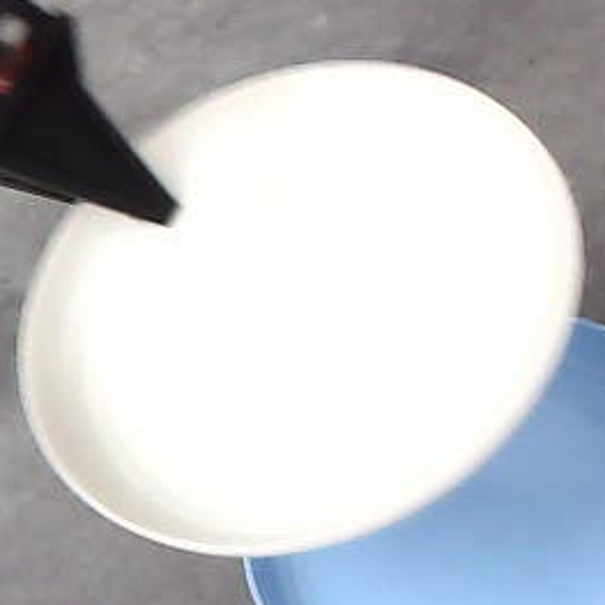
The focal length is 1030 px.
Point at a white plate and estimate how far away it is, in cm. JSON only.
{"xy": [302, 297], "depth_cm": 36.9}
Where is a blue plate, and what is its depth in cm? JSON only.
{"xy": [532, 564], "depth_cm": 42.8}
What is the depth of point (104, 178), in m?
0.373
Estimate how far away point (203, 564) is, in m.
0.481
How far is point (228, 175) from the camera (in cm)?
38.4
